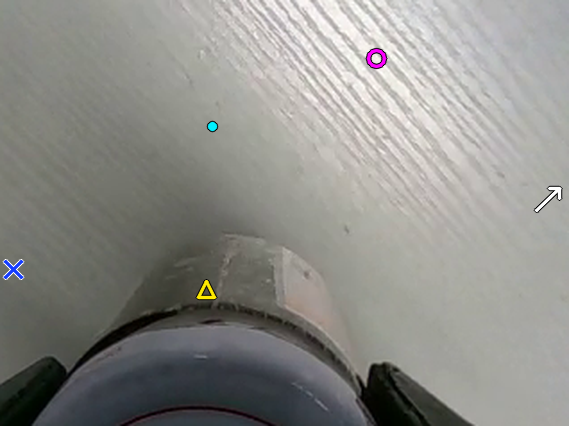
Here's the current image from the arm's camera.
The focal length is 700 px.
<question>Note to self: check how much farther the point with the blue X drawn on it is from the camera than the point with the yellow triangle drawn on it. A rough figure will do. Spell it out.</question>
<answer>ninety-eight millimetres</answer>
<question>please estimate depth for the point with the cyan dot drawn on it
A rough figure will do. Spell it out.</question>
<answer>two hundred twenty-one millimetres</answer>
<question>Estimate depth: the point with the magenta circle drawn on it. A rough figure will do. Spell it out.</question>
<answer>two hundred twenty millimetres</answer>
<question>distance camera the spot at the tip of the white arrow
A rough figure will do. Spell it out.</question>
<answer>two hundred twenty-nine millimetres</answer>
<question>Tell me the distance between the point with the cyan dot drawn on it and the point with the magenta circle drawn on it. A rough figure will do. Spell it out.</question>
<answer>fifty-four millimetres</answer>
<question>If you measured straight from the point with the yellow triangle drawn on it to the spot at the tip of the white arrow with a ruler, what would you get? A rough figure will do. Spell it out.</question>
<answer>one hundred forty-five millimetres</answer>
